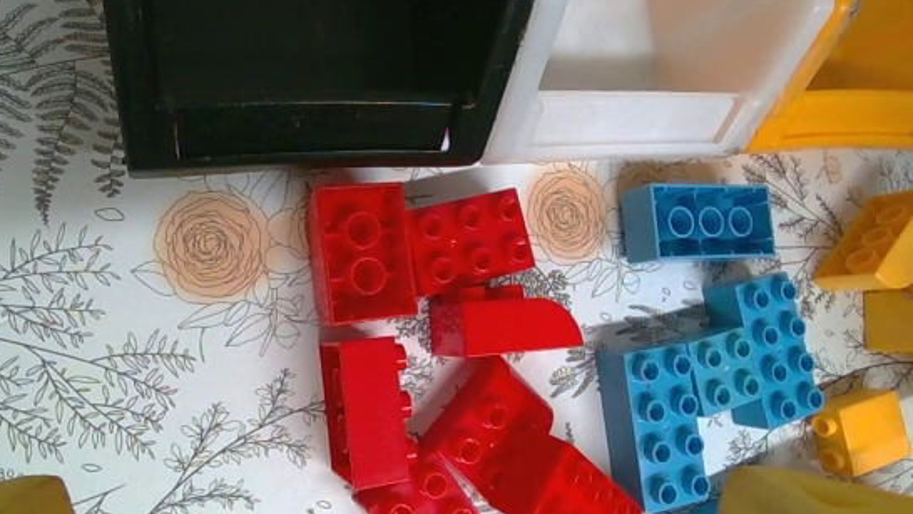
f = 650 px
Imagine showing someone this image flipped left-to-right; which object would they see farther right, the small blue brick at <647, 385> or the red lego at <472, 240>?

the red lego

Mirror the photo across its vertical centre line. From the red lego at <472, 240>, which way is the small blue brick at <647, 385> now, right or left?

left

